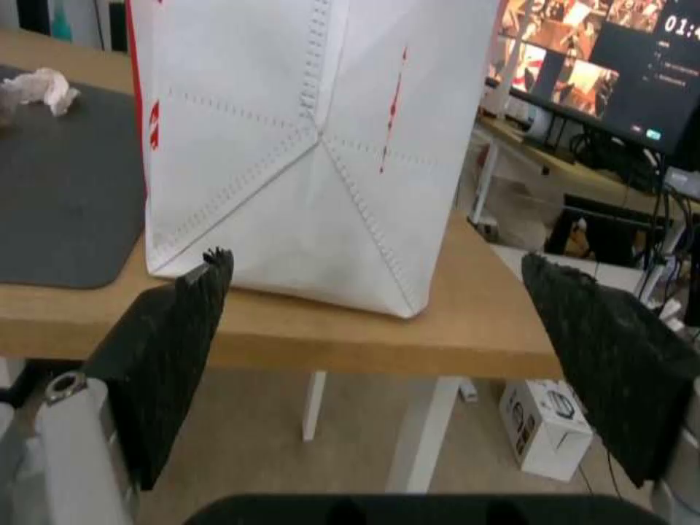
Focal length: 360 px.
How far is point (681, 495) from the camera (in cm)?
7.3
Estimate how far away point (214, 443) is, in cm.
105.7
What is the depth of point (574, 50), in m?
1.093
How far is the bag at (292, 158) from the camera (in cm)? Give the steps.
Actual size ≈ 21.0 cm
Endpoints: (144, 158), (463, 158)
Size in pixels = 463 - 144 = 319 px
Distance from the camera = focal length * actual size / size in pixels = 360 * 21.0 / 319 = 23.7 cm
